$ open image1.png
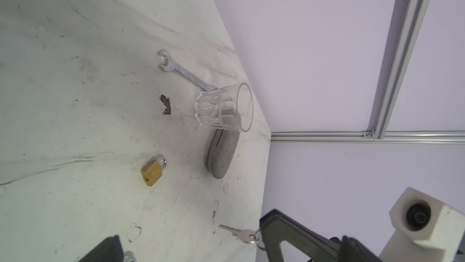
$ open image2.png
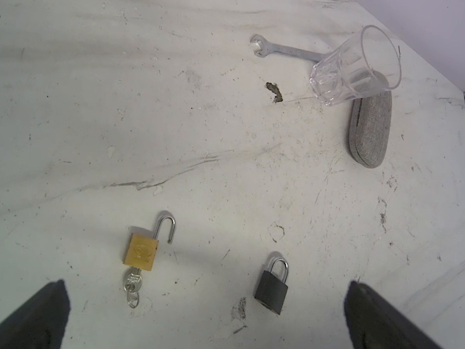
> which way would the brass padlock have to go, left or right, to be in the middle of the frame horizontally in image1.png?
right
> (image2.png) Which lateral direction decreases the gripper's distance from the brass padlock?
left
